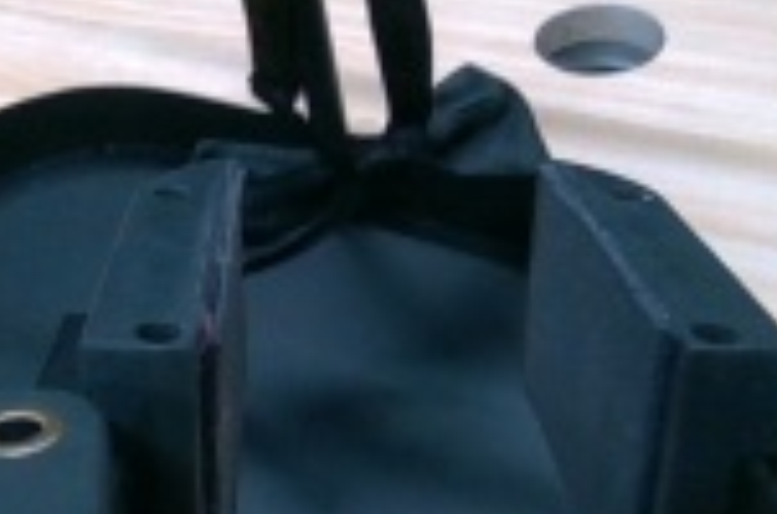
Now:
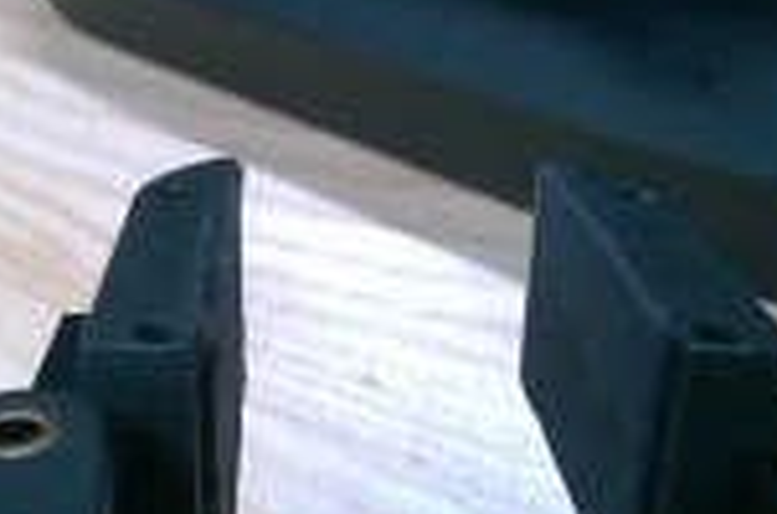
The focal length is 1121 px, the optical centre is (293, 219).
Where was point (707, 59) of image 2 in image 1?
[334, 489]
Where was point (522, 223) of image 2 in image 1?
out of view
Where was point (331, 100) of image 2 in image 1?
out of view
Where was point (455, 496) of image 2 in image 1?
out of view
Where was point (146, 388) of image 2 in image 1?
on the gripper
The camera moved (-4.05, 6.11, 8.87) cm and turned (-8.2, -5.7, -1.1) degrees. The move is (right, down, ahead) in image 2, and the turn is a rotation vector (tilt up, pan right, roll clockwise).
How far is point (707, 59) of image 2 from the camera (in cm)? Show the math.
In image 1: (334, 489)
Lens distortion: small
Without the rotation = (334, 489) rotated by (8.2, 5.7, 1.1) degrees = (441, 327)
Disparity in y = 327 - 59 = 268 px
Pixels from centre = 327 - 219 = 108 px
Depth = (focal length * move down - pixels from centre * move ahead) / disparity = (1121 * 6.11 - 108 * 8.87) / 268 = (6849.31 - 957.96) / 268 = 5891.35 / 268 = 22.0 cm
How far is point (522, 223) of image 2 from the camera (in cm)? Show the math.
In image 1: out of view, so can't triangulate
Depth ~ 20.5 cm
